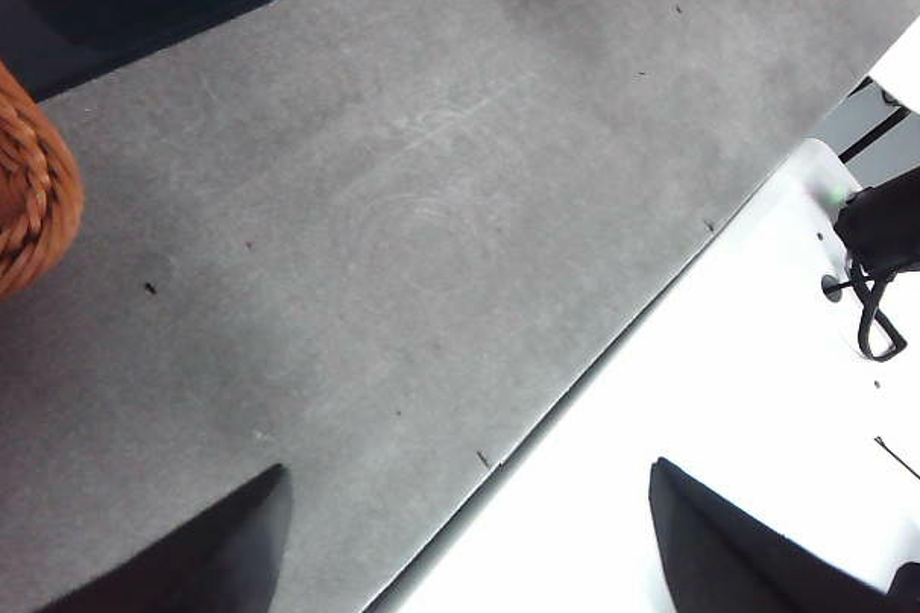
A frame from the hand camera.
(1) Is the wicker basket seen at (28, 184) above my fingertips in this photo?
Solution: Yes.
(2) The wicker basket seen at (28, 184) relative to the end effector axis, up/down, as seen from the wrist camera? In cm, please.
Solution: 3.5 cm up.
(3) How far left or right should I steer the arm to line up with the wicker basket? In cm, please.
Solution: 13.5 cm left.
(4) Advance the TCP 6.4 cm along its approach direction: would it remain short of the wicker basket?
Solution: Yes.
